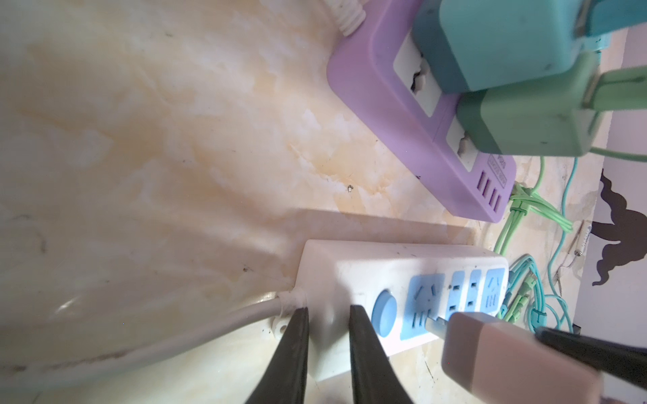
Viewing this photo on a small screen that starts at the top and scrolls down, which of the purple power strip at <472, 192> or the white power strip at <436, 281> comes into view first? the purple power strip
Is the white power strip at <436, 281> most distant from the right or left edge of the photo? left
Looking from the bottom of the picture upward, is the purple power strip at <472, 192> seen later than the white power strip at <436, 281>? yes
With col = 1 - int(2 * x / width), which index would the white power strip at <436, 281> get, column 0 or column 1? column 0
